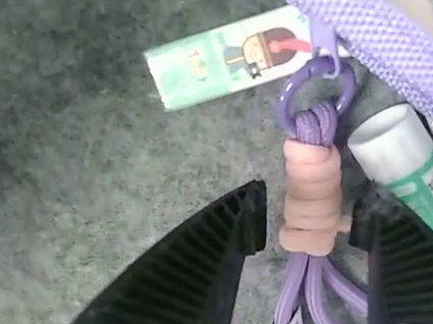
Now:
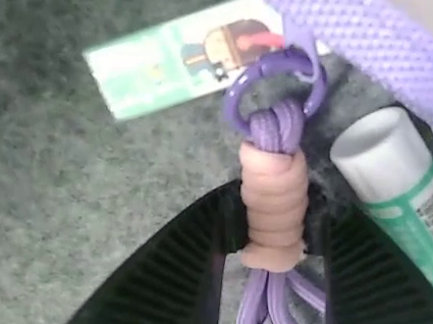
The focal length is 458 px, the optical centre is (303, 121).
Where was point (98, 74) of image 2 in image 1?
[153, 71]
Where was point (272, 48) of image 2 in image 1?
[299, 52]
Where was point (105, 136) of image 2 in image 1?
[149, 130]
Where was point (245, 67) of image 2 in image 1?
[276, 67]
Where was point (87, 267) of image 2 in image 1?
[122, 251]
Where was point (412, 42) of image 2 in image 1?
[411, 37]
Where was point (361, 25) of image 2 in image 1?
[372, 24]
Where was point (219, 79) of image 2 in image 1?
[253, 77]
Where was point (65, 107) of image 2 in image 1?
[118, 103]
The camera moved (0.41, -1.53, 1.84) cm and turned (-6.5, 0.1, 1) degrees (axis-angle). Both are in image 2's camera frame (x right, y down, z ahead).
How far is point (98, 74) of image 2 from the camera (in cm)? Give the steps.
In image 1: (153, 71)
Lens distortion: small
Without the rotation = (153, 71) rotated by (6.5, -0.1, -1) degrees = (148, 20)
Shift in y = 20 − 74 = -54 px
Pixels from centre = 20 − 121 = -101 px
Depth = (focal length × move down − pixels from centre × move ahead) / shift = (458 × (-1.53) − (-101) × 1.84) / (-54) = (-700.74 − (-185.84)) / (-54) = -514.9 / (-54) = 9.5 cm
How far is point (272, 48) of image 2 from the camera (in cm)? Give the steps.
In image 1: (299, 52)
Lens distortion: small
Without the rotation = (299, 52) rotated by (6.5, -0.1, -1) degrees = (296, -2)
Shift in y = -2 − 48 = -50 px
Pixels from centre = -2 − 121 = -123 px
Depth = (focal length × move down − pixels from centre × move ahead) / shift = (458 × (-1.53) − (-123) × 1.84) / (-50) = (-700.74 − (-226.32)) / (-50) = -474.42 / (-50) = 9.5 cm
